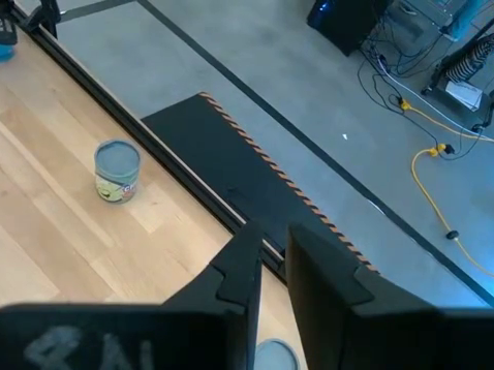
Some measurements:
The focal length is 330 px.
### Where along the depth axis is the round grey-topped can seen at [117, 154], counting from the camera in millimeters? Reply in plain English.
Its depth is about 479 mm.

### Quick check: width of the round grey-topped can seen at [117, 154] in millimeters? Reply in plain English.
58 mm, roughly.

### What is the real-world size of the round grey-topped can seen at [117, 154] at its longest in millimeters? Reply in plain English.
I make the round grey-topped can seen at [117, 154] about 98 mm.

